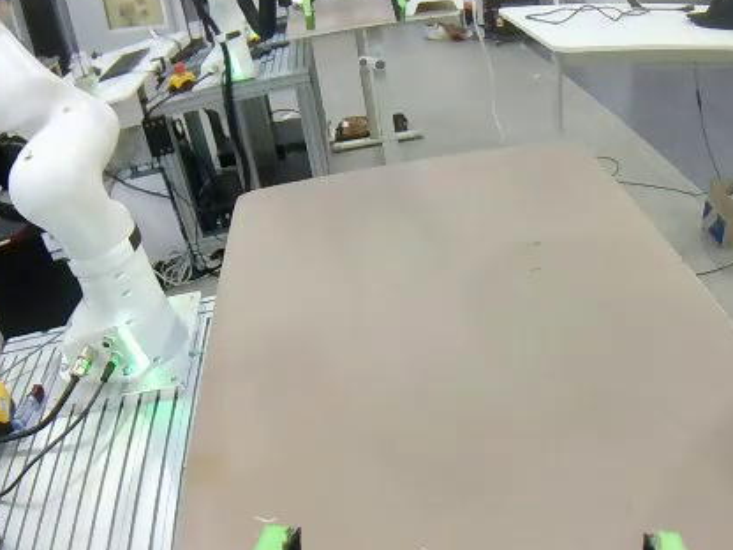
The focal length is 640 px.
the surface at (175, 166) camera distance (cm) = 239.9
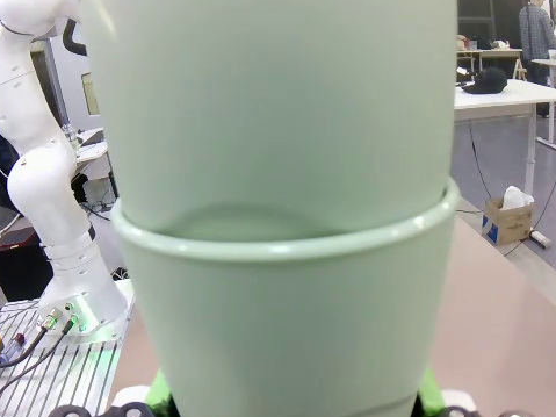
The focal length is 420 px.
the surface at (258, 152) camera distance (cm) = 6.2
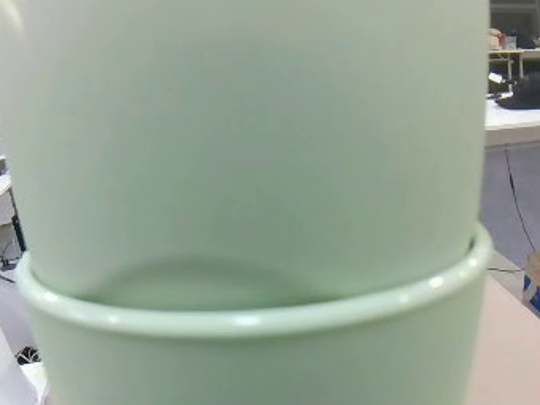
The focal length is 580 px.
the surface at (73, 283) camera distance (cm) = 7.3
